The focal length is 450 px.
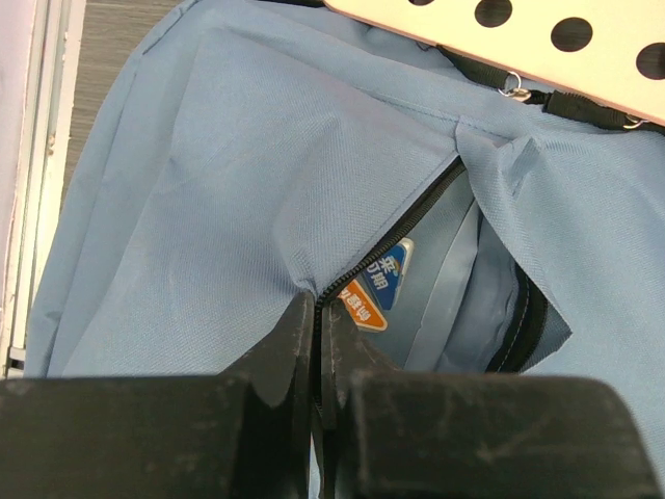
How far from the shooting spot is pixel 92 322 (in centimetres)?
21.1

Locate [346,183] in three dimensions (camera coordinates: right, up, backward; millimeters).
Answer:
(6, 27, -185)

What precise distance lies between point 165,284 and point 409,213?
0.110 metres

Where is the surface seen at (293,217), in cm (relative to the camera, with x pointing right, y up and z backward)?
(-1.6, 1.3, -18.4)

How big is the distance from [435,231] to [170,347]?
147 mm

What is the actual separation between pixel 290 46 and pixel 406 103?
0.233 feet

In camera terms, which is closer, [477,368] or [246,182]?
[246,182]

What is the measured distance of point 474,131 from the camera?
22.2cm

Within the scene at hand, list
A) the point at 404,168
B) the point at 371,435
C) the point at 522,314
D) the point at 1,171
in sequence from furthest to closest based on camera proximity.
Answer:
the point at 1,171
the point at 522,314
the point at 404,168
the point at 371,435

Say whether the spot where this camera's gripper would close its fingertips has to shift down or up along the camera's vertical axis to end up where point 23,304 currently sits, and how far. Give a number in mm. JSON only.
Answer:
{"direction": "down", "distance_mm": 30}

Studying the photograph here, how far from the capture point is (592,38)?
23.2 cm

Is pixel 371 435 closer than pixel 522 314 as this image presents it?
Yes

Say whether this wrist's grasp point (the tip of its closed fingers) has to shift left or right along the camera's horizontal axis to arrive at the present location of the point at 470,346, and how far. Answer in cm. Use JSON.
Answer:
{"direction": "right", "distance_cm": 7.9}

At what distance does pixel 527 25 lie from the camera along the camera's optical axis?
0.243 m

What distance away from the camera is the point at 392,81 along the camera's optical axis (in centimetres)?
23.0

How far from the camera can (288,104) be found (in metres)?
0.209

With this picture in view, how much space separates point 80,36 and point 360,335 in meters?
0.357

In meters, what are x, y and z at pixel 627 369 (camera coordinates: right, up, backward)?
(0.151, -0.062, -0.231)

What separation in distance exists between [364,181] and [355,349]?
0.340 feet

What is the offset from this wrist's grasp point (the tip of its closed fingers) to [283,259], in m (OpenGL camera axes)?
(-0.013, 0.015, -0.028)

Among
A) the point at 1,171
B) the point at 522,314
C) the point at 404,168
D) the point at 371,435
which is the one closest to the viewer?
the point at 371,435

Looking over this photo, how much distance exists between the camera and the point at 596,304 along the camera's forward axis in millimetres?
232

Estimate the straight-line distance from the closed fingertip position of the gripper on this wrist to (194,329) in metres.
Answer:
0.060

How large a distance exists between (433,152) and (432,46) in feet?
0.321

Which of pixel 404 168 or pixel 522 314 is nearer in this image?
pixel 404 168

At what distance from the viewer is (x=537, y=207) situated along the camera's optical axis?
0.762 feet

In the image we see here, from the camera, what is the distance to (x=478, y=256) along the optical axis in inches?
9.54
